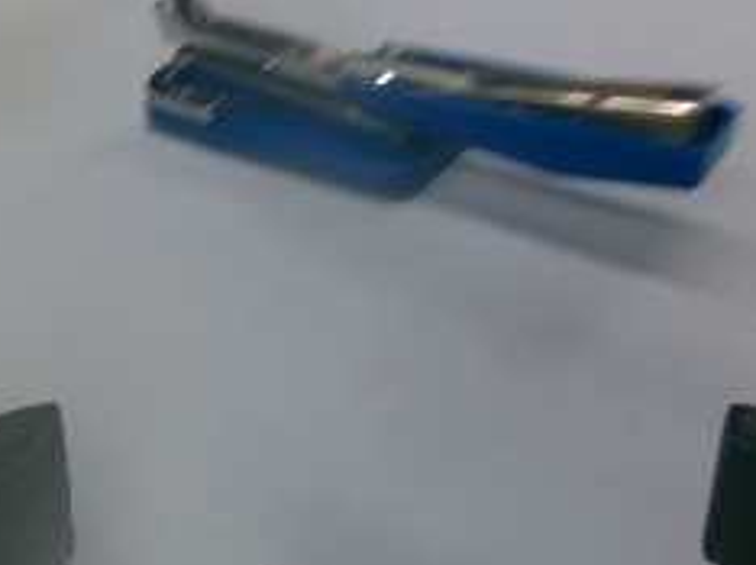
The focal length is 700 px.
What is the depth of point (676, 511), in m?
0.146
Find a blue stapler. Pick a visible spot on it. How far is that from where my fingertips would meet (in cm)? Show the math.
Where the fingertips would meet: pixel (377, 424), depth ≈ 11.2 cm
Blue stapler: pixel (360, 117), depth ≈ 22.8 cm
Ahead = object depth − fingertip depth = 22.8 − 11.2 = 11.6 cm
Right of the fingertips ≈ 0.4 cm
Down from the fingertips ≈ -9.3 cm
Distance = √(ahead² + right² + down²) = √(11.6² + 0.4² + (-9.3)²) = 14.9 cm
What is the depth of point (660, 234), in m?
0.197
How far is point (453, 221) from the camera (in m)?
0.217
